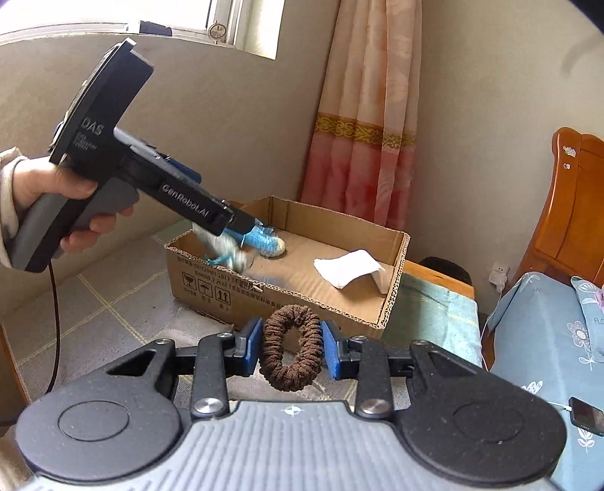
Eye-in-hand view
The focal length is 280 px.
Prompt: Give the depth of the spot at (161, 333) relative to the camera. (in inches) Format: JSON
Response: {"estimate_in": 11.5}

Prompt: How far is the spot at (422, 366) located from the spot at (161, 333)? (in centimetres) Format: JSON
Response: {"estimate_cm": 29.5}

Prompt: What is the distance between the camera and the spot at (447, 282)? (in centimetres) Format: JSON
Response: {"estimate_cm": 45.9}

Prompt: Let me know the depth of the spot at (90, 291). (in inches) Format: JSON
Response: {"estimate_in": 13.0}

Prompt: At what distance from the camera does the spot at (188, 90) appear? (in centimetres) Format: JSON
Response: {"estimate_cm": 43.0}

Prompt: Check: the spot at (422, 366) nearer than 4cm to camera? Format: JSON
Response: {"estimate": false}

